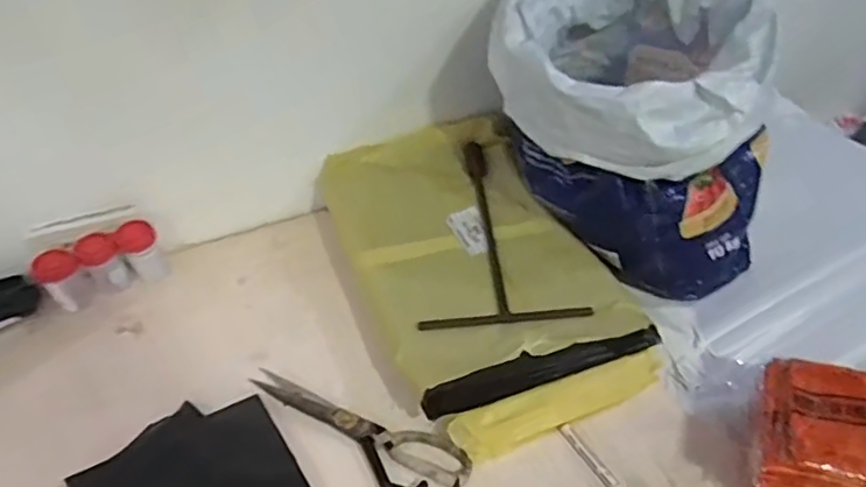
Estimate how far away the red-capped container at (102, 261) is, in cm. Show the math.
Edge pixels: (87, 234), (119, 290)
Real size ≈ 7.6 cm
Size in pixels = √((119 - 87)² + (290 - 234)²) = 64 px
Focal length ≈ 670 px
Distance from the camera = focal length · real size / size in pixels = 670 · 7.6 / 64 = 79.6 cm
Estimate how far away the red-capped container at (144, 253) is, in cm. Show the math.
Edge pixels: (128, 220), (157, 279)
Real size ≈ 7.9 cm
Size in pixels = √((157 - 128)² + (279 - 220)²) = 66 px
Distance from the camera = focal length · real size / size in pixels = 670 · 7.9 / 66 = 80.2 cm
